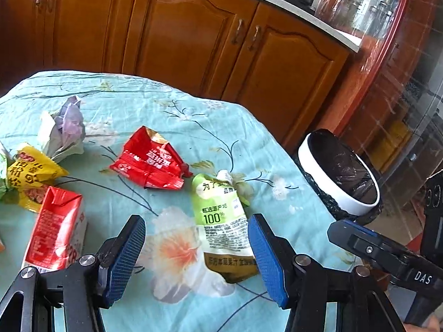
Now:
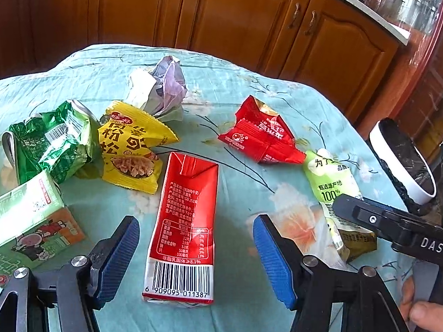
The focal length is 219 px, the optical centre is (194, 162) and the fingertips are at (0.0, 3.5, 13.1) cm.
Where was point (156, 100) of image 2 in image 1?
[57, 139]
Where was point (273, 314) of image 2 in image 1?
[139, 322]
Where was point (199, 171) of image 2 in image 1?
[66, 201]
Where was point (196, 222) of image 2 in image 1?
[59, 239]
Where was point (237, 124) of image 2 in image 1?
[122, 155]
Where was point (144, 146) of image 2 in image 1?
[36, 181]
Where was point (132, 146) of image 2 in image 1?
[28, 181]
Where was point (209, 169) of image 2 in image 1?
[74, 199]
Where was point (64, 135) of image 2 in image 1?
out of view
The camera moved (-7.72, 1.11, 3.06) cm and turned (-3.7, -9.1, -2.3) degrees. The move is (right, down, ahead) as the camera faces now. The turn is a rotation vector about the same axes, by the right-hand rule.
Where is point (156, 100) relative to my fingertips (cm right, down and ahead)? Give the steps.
Match in image 1: (57, 139)
Lens distortion: too large to triangulate
Estimated depth ≈ 18.3 cm
Right of the camera ≈ -3.3 cm
Down from the camera ≈ -5.4 cm
Offset = (right, down, depth) - fingertips = (-3.3, -5.4, 18.3) - (0.0, 3.5, 13.1) = (-3.3, -8.9, 5.2) cm
Between the fingers? no
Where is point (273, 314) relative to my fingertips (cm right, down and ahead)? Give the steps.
Match in image 1: (139, 322)
Lens distortion: too large to triangulate
Estimated depth ≈ 11.4 cm
Right of the camera ≈ 5.4 cm
Down from the camera ≈ 10.3 cm
Offset = (right, down, depth) - fingertips = (5.4, 10.3, 11.4) - (0.0, 3.5, 13.1) = (5.4, 6.8, -1.7) cm
Between the fingers? no
